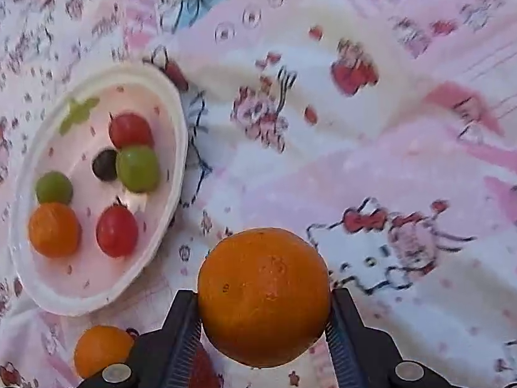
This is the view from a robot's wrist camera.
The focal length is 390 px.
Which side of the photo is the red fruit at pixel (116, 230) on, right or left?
Left.
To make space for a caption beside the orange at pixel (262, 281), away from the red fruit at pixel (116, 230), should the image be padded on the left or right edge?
Right.
